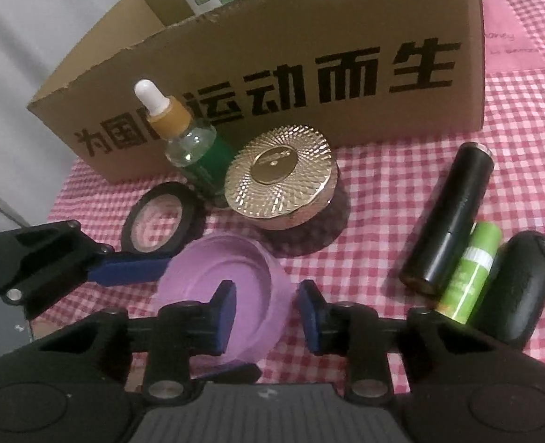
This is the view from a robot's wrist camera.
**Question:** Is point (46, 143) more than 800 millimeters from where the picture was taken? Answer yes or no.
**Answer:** Yes.

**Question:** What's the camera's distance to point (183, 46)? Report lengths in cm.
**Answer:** 13.9 centimeters.

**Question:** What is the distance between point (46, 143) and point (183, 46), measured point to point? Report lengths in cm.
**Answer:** 112.7 centimeters.

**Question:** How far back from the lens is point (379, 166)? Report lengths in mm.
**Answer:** 176 millimeters.

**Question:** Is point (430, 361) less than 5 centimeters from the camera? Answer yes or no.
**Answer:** No.

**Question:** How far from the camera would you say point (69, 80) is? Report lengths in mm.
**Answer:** 242 millimeters.

